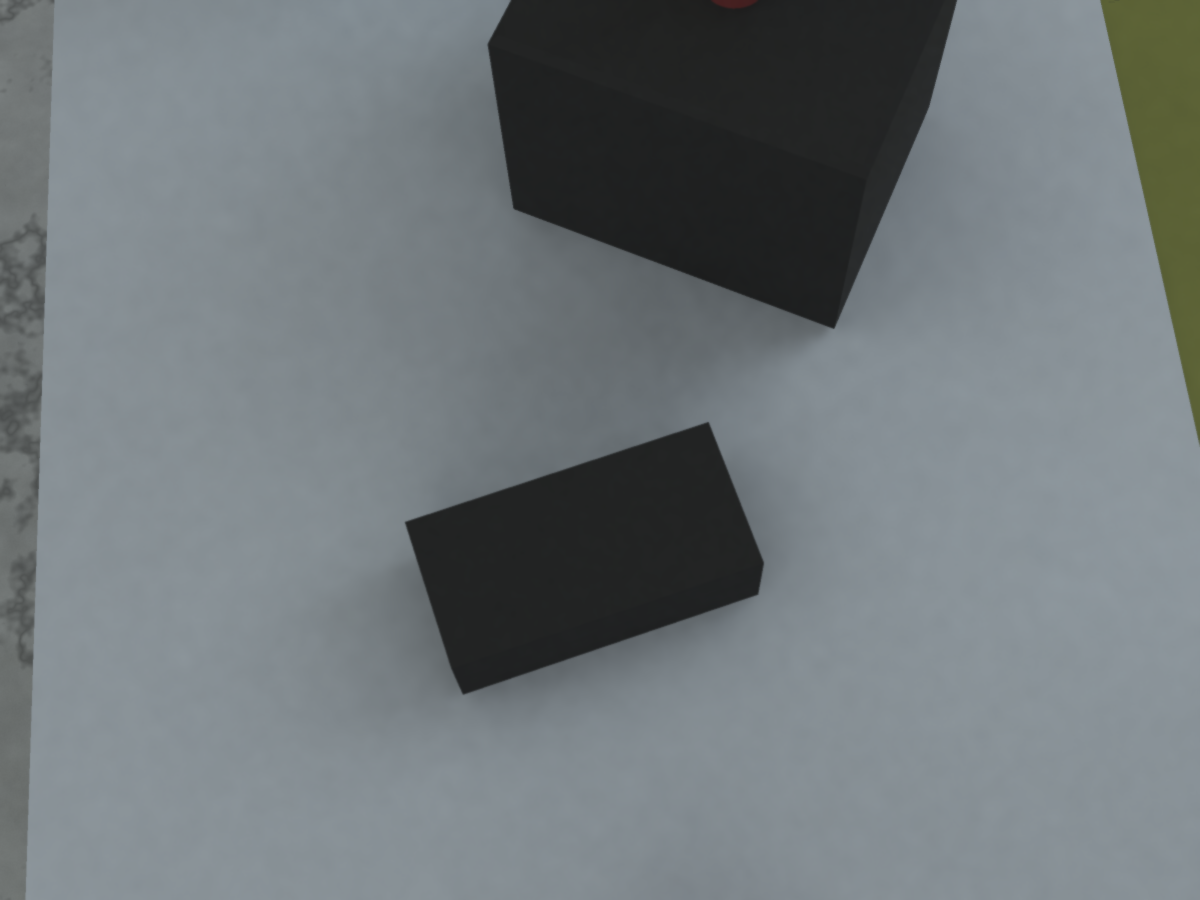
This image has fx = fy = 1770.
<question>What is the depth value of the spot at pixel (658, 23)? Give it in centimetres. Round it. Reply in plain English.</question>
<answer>41 centimetres or so.</answer>
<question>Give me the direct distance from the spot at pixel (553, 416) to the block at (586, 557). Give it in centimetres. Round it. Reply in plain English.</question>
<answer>roughly 5 centimetres</answer>
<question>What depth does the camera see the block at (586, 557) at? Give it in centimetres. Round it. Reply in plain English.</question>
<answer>About 42 centimetres.</answer>
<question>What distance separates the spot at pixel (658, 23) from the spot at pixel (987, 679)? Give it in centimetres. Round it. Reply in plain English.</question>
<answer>~18 centimetres</answer>
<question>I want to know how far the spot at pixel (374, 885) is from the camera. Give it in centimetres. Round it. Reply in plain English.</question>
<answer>It's roughly 42 centimetres from the lens.</answer>
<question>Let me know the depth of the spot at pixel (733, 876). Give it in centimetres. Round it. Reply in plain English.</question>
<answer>Looks like 42 centimetres.</answer>
